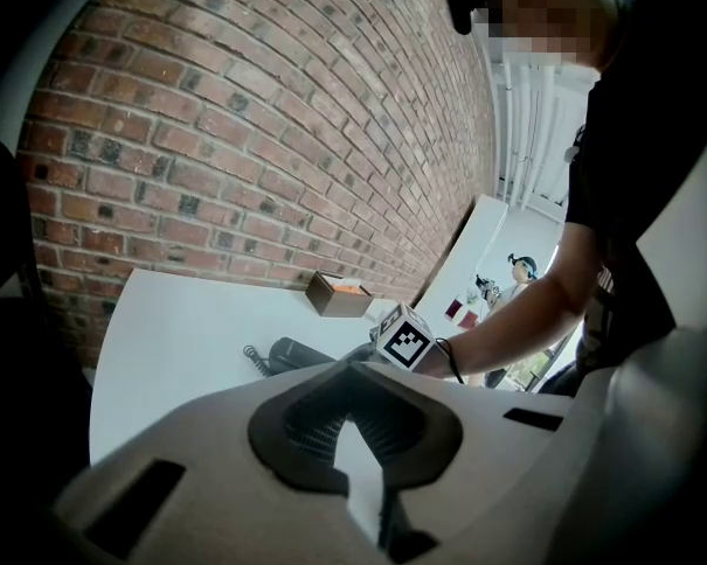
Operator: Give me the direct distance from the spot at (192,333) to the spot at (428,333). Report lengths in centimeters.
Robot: 39.2 centimeters
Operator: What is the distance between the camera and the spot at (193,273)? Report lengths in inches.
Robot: 13.6 inches
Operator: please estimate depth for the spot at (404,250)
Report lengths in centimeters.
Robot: 101.1 centimeters
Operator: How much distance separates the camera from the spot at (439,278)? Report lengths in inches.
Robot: 60.2 inches
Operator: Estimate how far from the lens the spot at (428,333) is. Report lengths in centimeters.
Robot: 23.8 centimeters
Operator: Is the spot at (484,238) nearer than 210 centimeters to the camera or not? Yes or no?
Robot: yes
